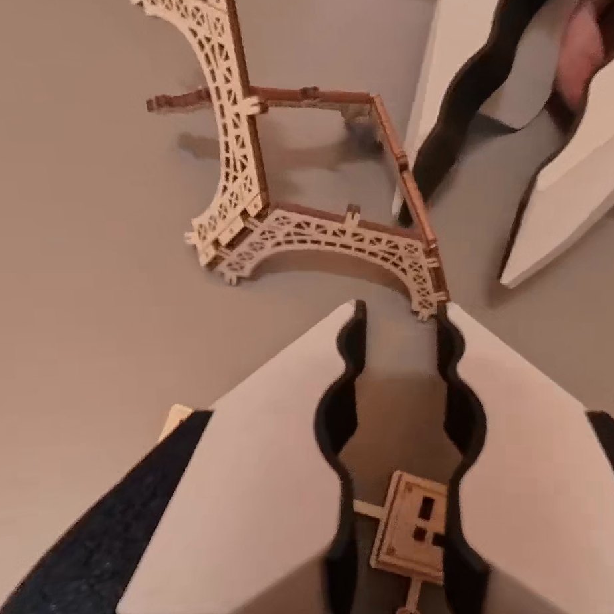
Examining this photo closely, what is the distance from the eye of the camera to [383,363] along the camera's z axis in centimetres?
15.0

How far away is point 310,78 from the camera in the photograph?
0.181 m

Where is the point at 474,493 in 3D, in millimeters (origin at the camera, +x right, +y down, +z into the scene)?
(26, 28, 74)

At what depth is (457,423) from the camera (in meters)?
0.103

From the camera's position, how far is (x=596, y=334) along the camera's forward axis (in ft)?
0.525

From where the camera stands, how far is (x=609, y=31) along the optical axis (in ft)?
0.534

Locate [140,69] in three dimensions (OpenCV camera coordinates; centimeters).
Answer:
(-4.4, -6.6, 17.4)

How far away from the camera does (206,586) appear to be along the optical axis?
2.62 inches

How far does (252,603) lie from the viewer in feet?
0.207

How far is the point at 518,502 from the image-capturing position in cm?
7.1

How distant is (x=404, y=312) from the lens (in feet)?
0.513
